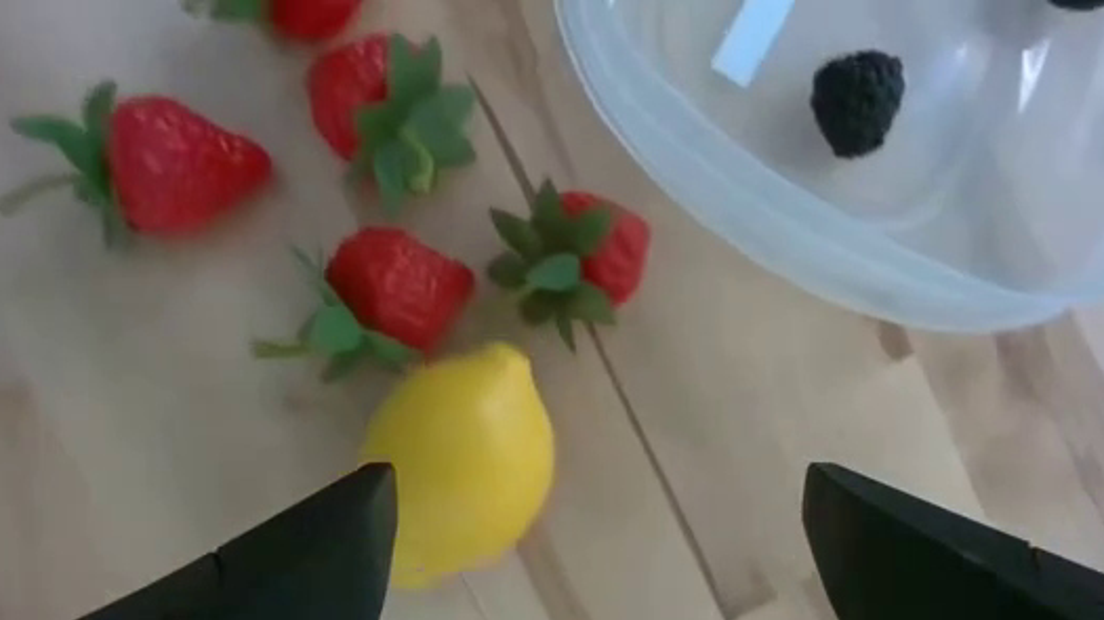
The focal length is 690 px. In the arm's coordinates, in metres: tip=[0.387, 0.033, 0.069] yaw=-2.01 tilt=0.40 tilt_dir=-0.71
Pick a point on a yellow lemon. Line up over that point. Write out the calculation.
Yellow lemon: pixel (459, 463)
Where the gripper would land: (564, 452)
Offset right in the image: about -0.027 m
Offset up in the image: about 0.001 m
Image right, in the arm's axes = (cos(yaw), sin(yaw)) = (cos(-2.01), sin(-2.01)) = (-0.425, -0.905)
Image up, in the arm's axes = (-sin(yaw), cos(yaw)) = (0.905, -0.425)
Move = offset right * image right + offset up * image up = -0.027 * (-0.425, -0.905) + 0.001 * (0.905, -0.425) = (0.012, 0.024) m
Target = tip + move = (0.387, 0.033) + (0.012, 0.024) = (0.399, 0.057) m
Length of the move = sqrt(0.012^2 + 0.024^2) = 0.027 m
Lined up before moving (within 0.02 m)? 0.027 >= 0.02, so no
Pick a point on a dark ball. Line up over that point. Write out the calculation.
Dark ball: pixel (859, 99)
Where the gripper would land: (564, 452)
Offset right in the image: about 0.074 m
Offset up in the image: about 0.093 m
Image right, in the arm's axes = (cos(yaw), sin(yaw)) = (cos(-2.01), sin(-2.01)) = (-0.425, -0.905)
Image up, in the arm's axes = (-sin(yaw), cos(yaw)) = (0.905, -0.425)
Move = offset right * image right + offset up * image up = 0.074 * (-0.425, -0.905) + 0.093 * (0.905, -0.425) = (0.053, -0.106) m
Target = tip + move = (0.387, 0.033) + (0.053, -0.106) = (0.440, -0.073) m
Length of the move = sqrt(0.053^2 + (-0.106)^2) = 0.119 m
Lined up before moving (within 0.02 m)? 0.119 >= 0.02, so no
